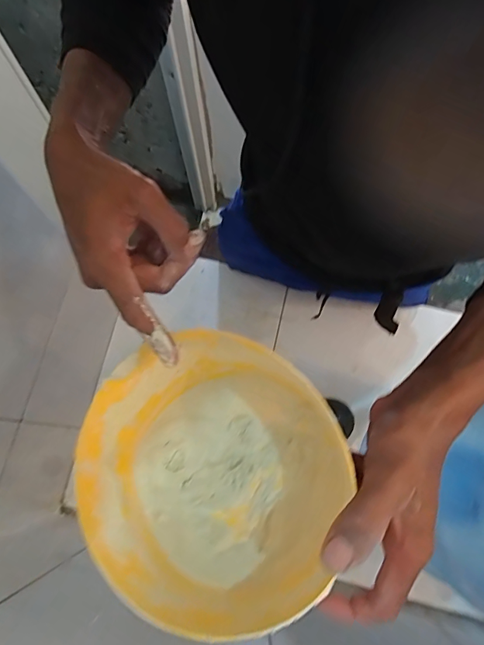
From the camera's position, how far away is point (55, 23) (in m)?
1.02

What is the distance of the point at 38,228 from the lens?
1.639 feet

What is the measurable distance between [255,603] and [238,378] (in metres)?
0.16

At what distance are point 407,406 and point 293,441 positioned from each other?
0.326 feet

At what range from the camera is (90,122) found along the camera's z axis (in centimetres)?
33.0

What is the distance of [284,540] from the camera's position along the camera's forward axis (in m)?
0.30

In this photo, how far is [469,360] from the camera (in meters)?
0.27

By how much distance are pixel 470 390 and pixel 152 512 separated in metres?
0.25

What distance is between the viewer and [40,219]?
49.9cm

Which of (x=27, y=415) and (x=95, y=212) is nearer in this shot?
(x=95, y=212)

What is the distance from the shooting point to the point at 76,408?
68.1 cm

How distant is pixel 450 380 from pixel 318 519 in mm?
137

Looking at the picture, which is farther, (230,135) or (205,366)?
(230,135)

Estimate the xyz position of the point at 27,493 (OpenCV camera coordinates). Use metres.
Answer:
(-0.310, 0.248, 0.590)

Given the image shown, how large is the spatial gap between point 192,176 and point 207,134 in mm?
214

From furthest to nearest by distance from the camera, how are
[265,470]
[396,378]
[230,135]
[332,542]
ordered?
[230,135] → [396,378] → [265,470] → [332,542]

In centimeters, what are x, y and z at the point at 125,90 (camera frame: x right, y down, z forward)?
(-10.5, -20.8, 37.1)

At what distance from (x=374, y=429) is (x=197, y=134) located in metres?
1.24

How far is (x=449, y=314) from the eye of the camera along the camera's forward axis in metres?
0.74

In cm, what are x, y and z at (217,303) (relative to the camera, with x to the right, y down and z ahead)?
(-4.6, -3.6, 78.4)

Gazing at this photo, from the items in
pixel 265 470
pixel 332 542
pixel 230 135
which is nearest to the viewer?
pixel 332 542

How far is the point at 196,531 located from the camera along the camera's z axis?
0.31m

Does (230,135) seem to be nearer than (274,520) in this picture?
No
